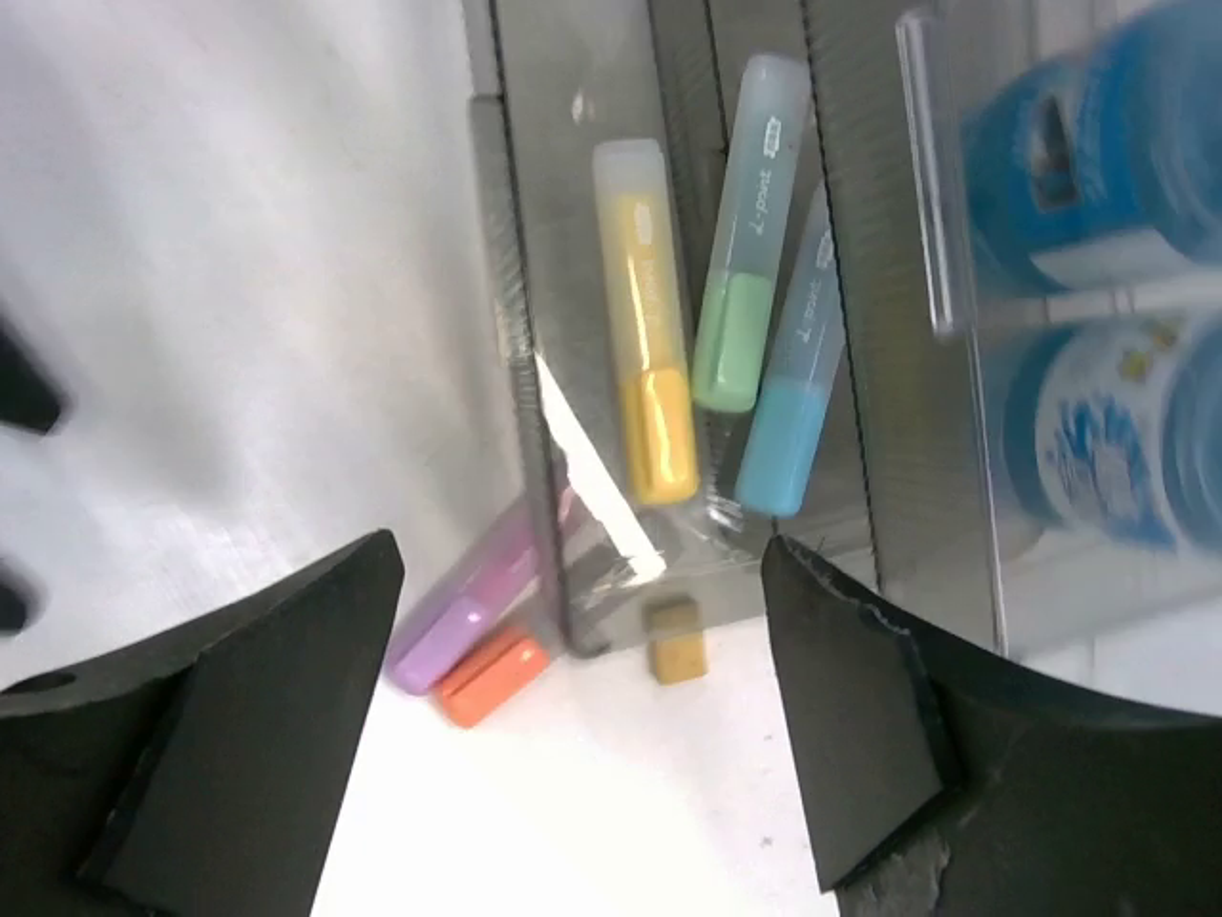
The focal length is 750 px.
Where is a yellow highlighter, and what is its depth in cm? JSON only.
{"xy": [648, 325], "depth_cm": 24.2}
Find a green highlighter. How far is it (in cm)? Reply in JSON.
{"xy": [737, 249], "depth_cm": 24.6}
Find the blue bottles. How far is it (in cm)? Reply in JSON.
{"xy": [1091, 136], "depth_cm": 16.9}
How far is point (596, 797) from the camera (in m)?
0.329
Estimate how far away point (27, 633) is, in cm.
26.5
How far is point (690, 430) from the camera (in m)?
0.248
